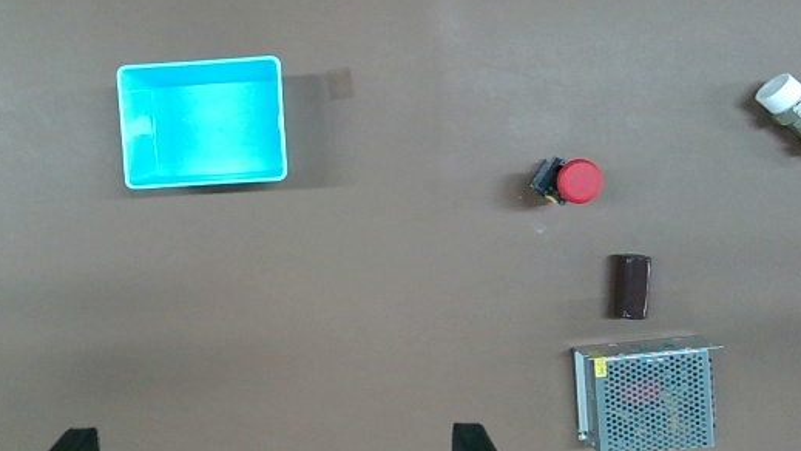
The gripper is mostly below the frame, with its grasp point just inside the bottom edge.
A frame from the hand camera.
gripper advance to level with the red cap	14.0 in
TCP correction for the red cap	Right 9.3 in / up 2.5 in
